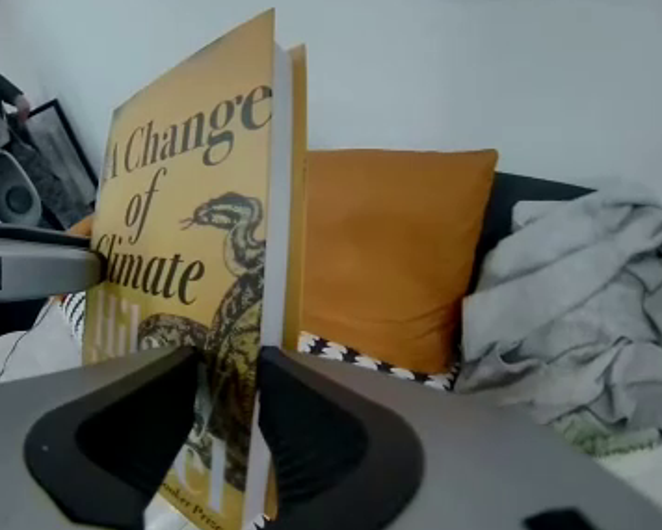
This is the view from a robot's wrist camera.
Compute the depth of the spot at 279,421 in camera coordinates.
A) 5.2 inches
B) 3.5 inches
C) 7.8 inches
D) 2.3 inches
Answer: B)
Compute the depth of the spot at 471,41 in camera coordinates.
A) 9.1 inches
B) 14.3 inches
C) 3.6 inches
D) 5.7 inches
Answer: B)
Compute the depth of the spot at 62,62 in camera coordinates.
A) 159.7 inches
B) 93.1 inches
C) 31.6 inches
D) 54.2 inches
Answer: C)
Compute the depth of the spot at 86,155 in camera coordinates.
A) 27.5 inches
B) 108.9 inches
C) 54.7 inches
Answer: C)
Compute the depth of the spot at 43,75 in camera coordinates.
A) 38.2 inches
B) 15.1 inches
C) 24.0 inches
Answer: A)
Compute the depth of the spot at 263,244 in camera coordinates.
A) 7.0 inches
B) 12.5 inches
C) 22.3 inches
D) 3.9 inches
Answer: D)
